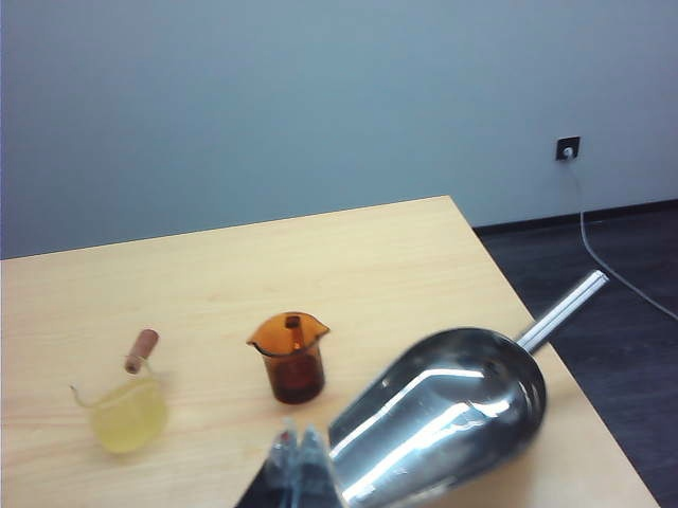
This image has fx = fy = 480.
Is pixel (168, 225) at less than 20 feet from the camera?
1: Yes
2: No
-> 1
If you stretched a string from pixel (476, 92) straight to pixel (222, 175), how long would it be in feet? Roughly is fine.
-> 3 feet
Tell me the distance from the viewpoint to pixel (476, 92).
1: 6 feet
2: 4 feet
-> 1
Can you tell how far pixel (497, 204) is from the camera?
1: 4 feet
2: 7 feet
3: 13 feet
4: 2 feet
-> 2
Please tell me the depth of pixel (647, 256) as seen from the camera.
1: 11 feet
2: 19 feet
3: 33 feet
4: 6 feet
-> 4
Could you estimate how far pixel (538, 80) is from the camera?
1: 3 feet
2: 6 feet
-> 2
What is the distance between the camera and pixel (222, 175)?
1: 6 feet
2: 12 feet
3: 44 feet
4: 23 feet
-> 1
